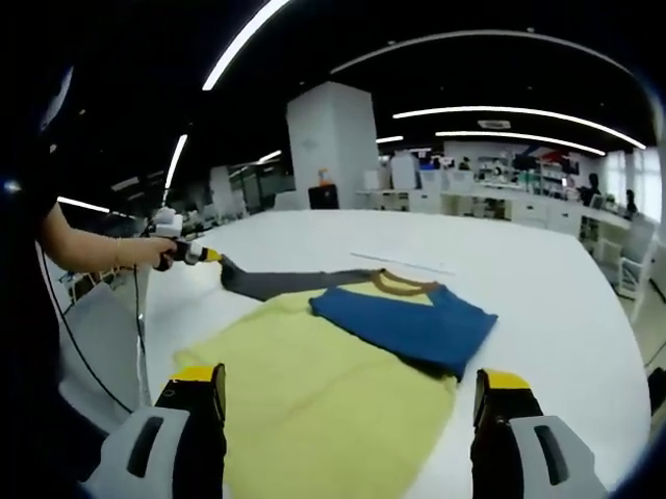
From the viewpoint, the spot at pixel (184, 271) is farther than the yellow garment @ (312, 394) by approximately forty-seven centimetres.
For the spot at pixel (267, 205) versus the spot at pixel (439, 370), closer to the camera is the spot at pixel (439, 370).
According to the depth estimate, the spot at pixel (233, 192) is five hundred twenty centimetres from the camera.
